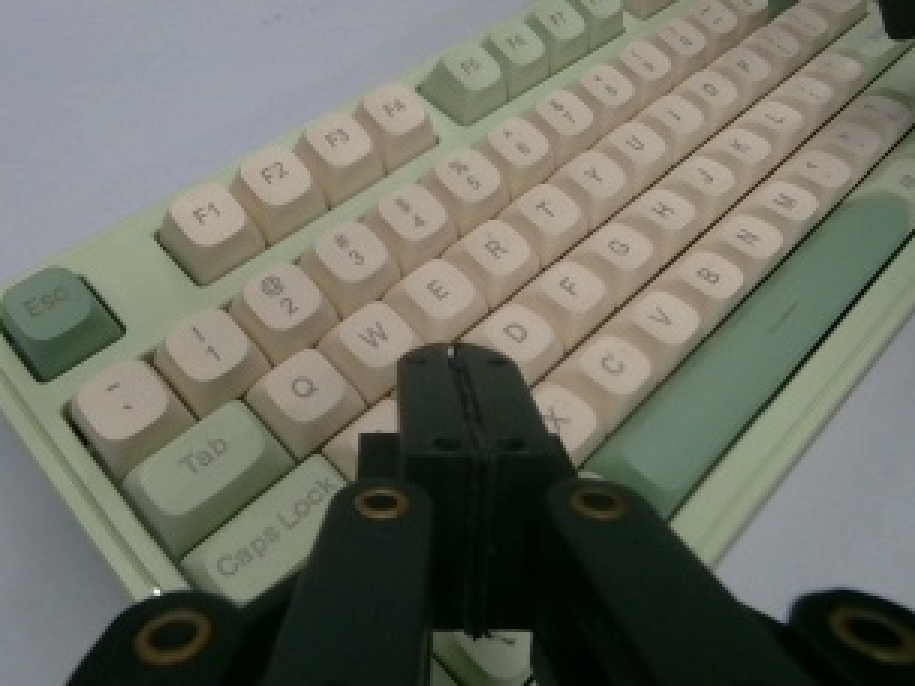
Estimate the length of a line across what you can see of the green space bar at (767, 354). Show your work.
Physical size ≈ 1.8 cm
Opposite edges: (727, 320), (791, 375)
Size in the image = sqrt((791 - 727)^2 + (375 - 320)^2) = 84 px
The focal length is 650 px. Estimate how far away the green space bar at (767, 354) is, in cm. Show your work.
Distance = focal length * physical size / size in the image = 650 * 1.8 / 84 = 13.9 cm
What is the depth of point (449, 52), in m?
0.178
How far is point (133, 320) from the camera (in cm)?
13.9
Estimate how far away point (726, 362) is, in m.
0.141
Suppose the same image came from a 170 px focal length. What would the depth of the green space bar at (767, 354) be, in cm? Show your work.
Distance = focal length * physical size / size in the image = 170 * 1.8 / 84 = 3.6 cm
